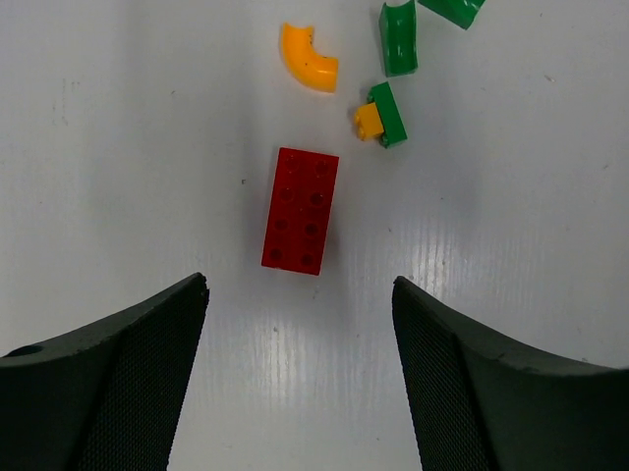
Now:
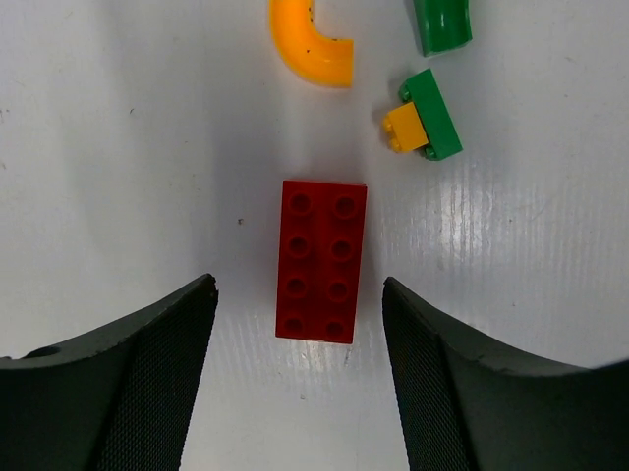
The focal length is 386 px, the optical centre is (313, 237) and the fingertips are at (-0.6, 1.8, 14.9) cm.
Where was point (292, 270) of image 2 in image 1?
[280, 212]
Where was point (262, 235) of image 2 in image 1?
[259, 192]
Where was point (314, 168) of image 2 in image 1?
[303, 145]
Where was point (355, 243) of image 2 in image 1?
[327, 196]
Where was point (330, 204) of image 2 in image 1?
[312, 166]
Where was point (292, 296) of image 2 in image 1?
[277, 232]
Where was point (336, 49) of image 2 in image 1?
[326, 64]
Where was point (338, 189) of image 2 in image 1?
[318, 157]
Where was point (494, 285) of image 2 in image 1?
[429, 246]
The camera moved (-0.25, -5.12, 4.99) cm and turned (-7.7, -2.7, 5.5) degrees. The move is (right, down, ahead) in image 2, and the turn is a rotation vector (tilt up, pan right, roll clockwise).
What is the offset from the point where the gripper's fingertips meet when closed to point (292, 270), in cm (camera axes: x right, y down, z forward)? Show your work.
Same point in image 1: (280, 212)
Lens distortion: small
Without the rotation = (280, 212) rotated by (7.7, 2.7, -5.5) degrees = (293, 162)
Disparity in y = 162 - 270 = -108 px
Pixels from centre = 162 - 237 = -75 px
Depth = (focal length * move down - pixels from centre * move ahead) / disparity = (386 * (-5.12) - (-75) * 4.99) / (-108) = (-1976.32 - (-374.25)) / (-108) = -1602.07 / (-108) = 14.8 cm
Right of the camera = (x - centre x) * depth / focal length = (292 - 313) * 14.8 / 386 = -0.8 cm
Down from the camera = (y - centre y) * depth / focal length = (270 - 237) * 14.8 / 386 = 1.3 cm
Offset = (right, down, depth) - fingertips = (-0.8, 1.3, 14.8) - (-0.6, 1.8, 14.9) = (-0.2, -0.5, -0.1) cm
Between the fingers? yes
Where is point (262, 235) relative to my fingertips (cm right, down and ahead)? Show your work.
Same point in image 1: (259, 192)
Lens distortion: small
Without the rotation = (259, 192) rotated by (7.7, 2.7, -5.5) degrees = (270, 143)
Disparity in y = 143 - 235 = -92 px
Pixels from centre = 143 - 237 = -94 px
Depth = (focal length * move down - pixels from centre * move ahead) / disparity = (386 * (-5.12) - (-94) * 4.99) / (-92) = (-1976.32 - (-469.06)) / (-92) = -1507.26 / (-92) = 16.4 cm
Right of the camera = (x - centre x) * depth / focal length = (262 - 313) * 16.4 / 386 = -2.2 cm
Down from the camera = (y - centre y) * depth / focal length = (235 - 237) * 16.4 / 386 = -0.1 cm
Offset = (right, down, depth) - fingertips = (-2.2, -0.1, 16.4) - (-0.6, 1.8, 14.9) = (-1.6, -1.9, 1.5) cm
Between the fingers? no
